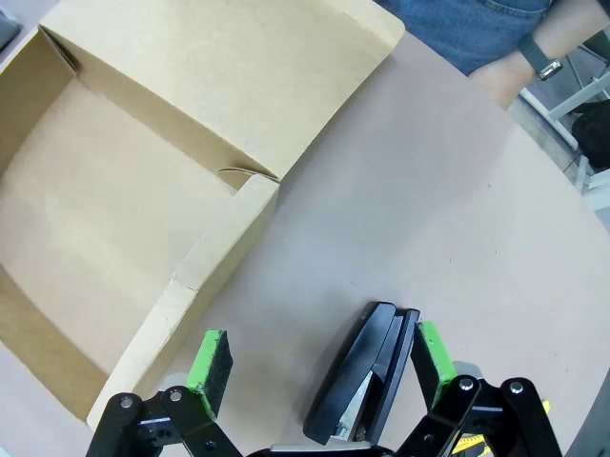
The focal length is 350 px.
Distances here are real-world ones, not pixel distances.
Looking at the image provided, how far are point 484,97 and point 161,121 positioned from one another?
12.29 inches

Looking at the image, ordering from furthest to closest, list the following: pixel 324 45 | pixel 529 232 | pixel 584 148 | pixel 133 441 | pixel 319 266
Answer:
pixel 584 148 → pixel 529 232 → pixel 319 266 → pixel 324 45 → pixel 133 441

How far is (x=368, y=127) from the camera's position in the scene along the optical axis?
0.285 m

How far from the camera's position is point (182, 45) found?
189mm

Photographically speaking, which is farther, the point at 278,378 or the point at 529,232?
the point at 529,232

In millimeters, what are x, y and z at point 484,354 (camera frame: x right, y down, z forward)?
(160, 106, 266)

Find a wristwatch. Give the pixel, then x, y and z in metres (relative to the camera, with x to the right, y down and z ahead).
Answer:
(534, 58), at (0.311, -0.241, 0.348)

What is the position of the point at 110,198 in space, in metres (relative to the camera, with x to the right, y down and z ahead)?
(-0.159, -0.031, 0.248)

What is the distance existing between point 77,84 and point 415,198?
0.333 m

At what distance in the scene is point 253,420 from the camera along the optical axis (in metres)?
0.236

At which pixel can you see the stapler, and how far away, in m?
(367, 376), 0.227 m

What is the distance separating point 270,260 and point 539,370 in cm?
28.8

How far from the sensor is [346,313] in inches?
10.14

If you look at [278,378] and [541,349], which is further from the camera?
[541,349]

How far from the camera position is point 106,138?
25.5 cm

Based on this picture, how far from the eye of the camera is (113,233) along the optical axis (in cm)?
24.4

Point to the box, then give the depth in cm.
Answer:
[143,190], 25.2 cm

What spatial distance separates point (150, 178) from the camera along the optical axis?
0.834 ft

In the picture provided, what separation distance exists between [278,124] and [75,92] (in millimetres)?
228

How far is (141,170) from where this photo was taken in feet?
0.834
